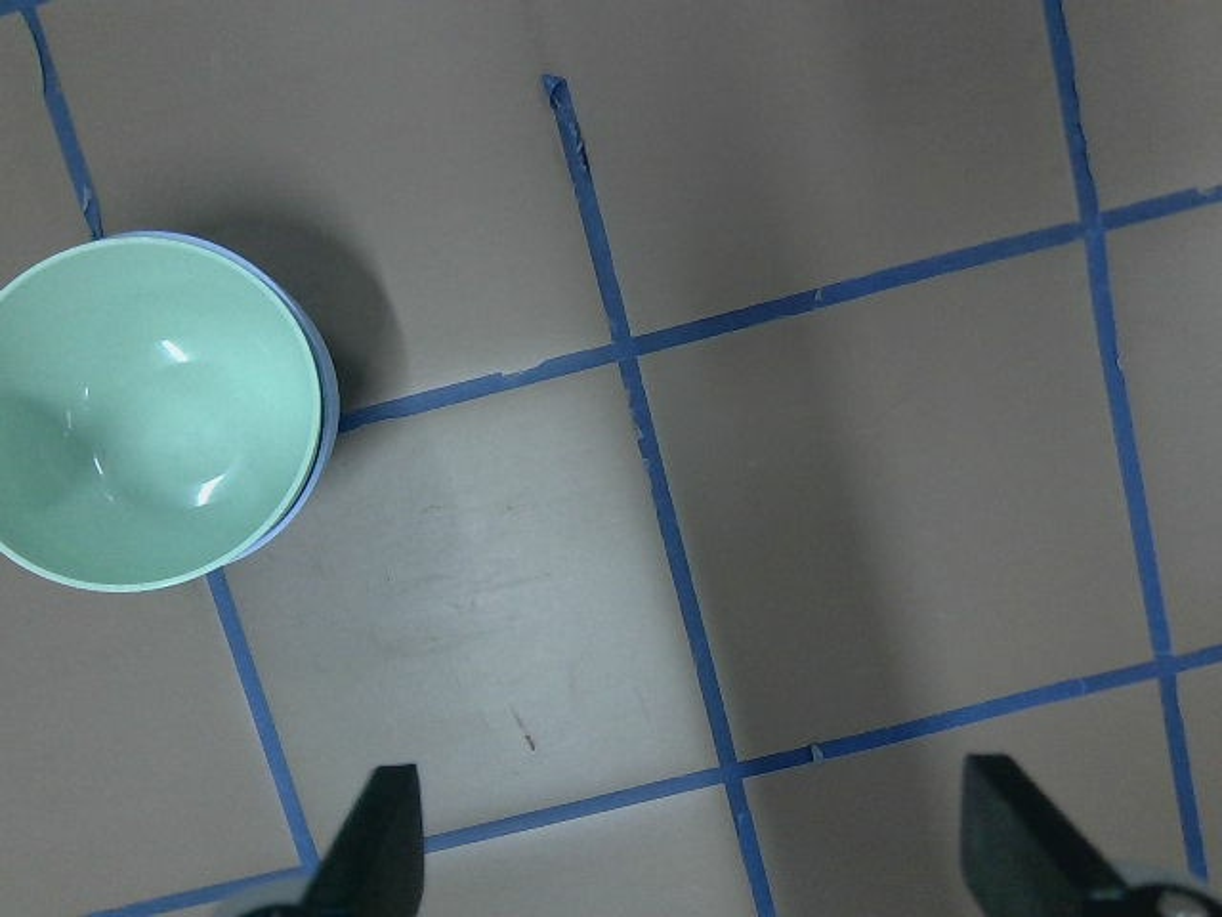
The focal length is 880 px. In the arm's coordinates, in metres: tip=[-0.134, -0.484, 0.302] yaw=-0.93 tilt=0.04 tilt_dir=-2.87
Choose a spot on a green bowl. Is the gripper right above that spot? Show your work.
Green bowl: pixel (163, 400)
Where the gripper would land: (649, 487)
Offset right in the image ~ -0.242 m
Offset up in the image ~ 0.050 m
Image right, in the arm's axes = (cos(yaw), sin(yaw)) = (cos(-0.93), sin(-0.93)) = (0.598, -0.802)
Image up, in the arm's axes = (-sin(yaw), cos(yaw)) = (0.802, 0.598)
Move = offset right * image right + offset up * image up = -0.242 * (0.598, -0.802) + 0.050 * (0.802, 0.598) = (-0.105, 0.224) m
Goal = tip + move = (-0.134, -0.484) + (-0.105, 0.224) = (-0.239, -0.260) m
Length of the move = sqrt((-0.105)**2 + 0.224**2) = 0.247 m
Lined up (within 0.02 m)? 0.247 >= 0.02, so no
